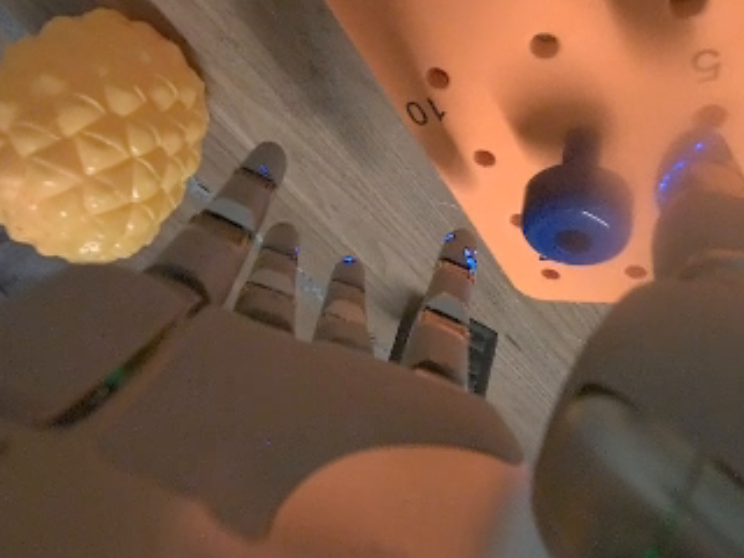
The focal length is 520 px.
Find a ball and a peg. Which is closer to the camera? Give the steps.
Ball: at (82, 131), depth ≈ 18.0 cm
Peg: at (575, 212), depth ≈ 14.9 cm
Comparison: 14.9 < 18.0
Answer: peg
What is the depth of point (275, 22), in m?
0.199
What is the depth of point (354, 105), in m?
0.221
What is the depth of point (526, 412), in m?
0.432
